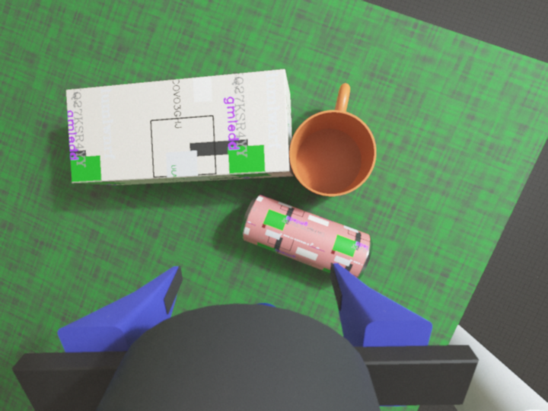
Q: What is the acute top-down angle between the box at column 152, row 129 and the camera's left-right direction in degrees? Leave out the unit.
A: 3
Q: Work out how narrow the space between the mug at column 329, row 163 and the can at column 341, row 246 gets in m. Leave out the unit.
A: 0.023
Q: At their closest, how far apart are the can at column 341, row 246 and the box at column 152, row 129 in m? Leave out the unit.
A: 0.021
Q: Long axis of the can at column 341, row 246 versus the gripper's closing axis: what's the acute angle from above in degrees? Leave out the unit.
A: 21
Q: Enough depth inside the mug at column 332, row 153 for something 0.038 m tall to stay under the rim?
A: Yes.
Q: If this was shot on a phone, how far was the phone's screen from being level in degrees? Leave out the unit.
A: 7
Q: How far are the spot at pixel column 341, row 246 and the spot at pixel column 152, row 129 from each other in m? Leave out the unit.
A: 0.221
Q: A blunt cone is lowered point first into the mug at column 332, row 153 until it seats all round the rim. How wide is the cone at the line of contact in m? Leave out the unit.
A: 0.076
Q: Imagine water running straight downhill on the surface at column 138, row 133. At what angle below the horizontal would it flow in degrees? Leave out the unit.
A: 0
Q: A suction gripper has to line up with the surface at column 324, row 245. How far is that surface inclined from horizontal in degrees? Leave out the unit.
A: 6
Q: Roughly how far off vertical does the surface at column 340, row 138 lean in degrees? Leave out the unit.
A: 90
